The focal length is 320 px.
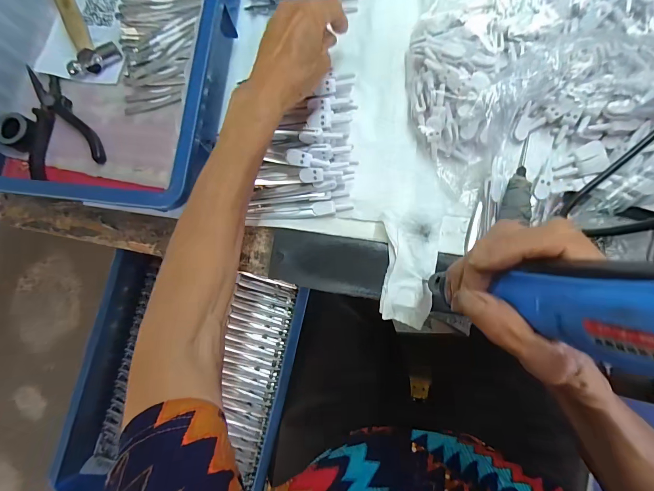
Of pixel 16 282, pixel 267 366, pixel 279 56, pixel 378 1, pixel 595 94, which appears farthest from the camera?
pixel 16 282

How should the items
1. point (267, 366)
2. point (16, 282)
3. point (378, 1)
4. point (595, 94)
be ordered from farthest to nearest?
point (16, 282), point (267, 366), point (378, 1), point (595, 94)

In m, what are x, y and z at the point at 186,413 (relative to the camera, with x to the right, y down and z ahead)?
(-0.079, 0.094, 0.178)

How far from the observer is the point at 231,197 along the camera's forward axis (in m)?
0.235

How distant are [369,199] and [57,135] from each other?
369 mm

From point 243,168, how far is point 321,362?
0.276 meters

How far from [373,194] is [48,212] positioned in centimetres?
37.0

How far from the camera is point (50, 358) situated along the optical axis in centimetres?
114.9

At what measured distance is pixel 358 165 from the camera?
33.4 centimetres

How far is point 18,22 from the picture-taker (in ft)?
1.223

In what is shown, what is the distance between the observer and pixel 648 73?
11.28 inches

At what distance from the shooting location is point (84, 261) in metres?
1.213

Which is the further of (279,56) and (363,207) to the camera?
(363,207)

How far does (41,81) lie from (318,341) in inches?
17.97

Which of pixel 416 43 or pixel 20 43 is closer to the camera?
pixel 416 43

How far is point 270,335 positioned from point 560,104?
44.6 centimetres

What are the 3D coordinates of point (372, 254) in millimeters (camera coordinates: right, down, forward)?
(45, 9, 315)

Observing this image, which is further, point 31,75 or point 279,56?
point 31,75

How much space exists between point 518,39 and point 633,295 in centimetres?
30.0

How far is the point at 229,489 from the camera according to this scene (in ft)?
0.558

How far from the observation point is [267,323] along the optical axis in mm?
481

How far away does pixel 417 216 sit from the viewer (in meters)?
0.298

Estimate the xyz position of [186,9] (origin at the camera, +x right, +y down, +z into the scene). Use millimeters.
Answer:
(-154, -257, 348)
